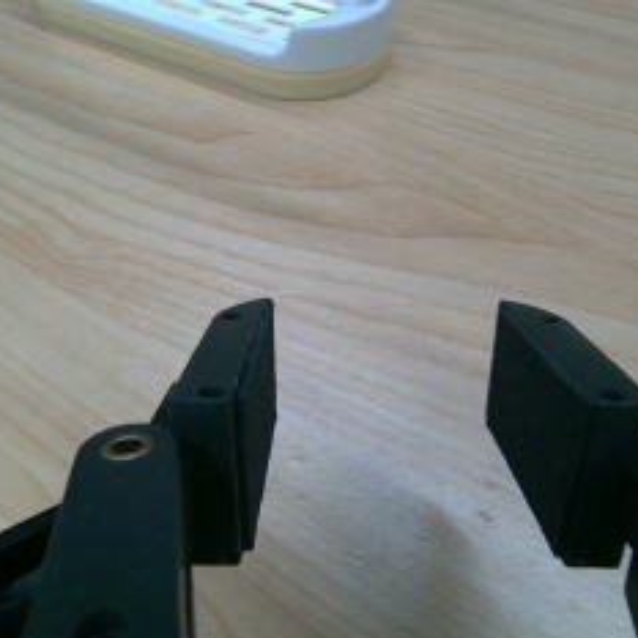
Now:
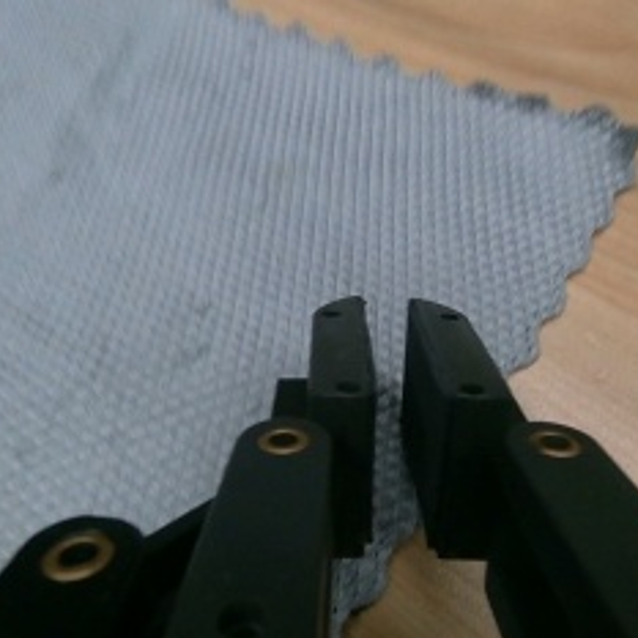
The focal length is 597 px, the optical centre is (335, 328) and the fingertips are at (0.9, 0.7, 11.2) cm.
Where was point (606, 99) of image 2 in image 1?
[336, 233]
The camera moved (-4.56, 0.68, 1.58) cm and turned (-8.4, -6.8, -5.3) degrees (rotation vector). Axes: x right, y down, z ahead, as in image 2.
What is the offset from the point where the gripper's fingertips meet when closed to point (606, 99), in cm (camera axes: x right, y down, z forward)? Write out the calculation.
In image 1: (336, 233)
Lens distortion: small
Corrected for the turn = (336, 233) rotated by (8.4, 6.8, 5.3) degrees = (422, 143)
Shift in x = 422 - 606 = -184 px
Pixels from centre = 422 - 335 = 87 px
Depth = (focal length × move right - pixels from centre × move ahead) / shift = (597 × (-4.56) - 87 × 1.58) / (-184) = (-2722.32 - 137.46) / (-184) = -2859.78 / (-184) = 15.5 cm
Right of the camera = (x - centre x) × depth / focal length = (606 - 335) × 15.5 / 597 = 7.0 cm
Down from the camera = (y - centre y) × depth / focal length = (99 - 328) × 15.5 / 597 = -5.9 cm
From the fingertips = (right, down, depth) - fingertips = (7.0, -5.9, 15.5) - (0.9, 0.7, 11.2) = (6.1, -6.6, 4.3) cm
Between the fingers? no
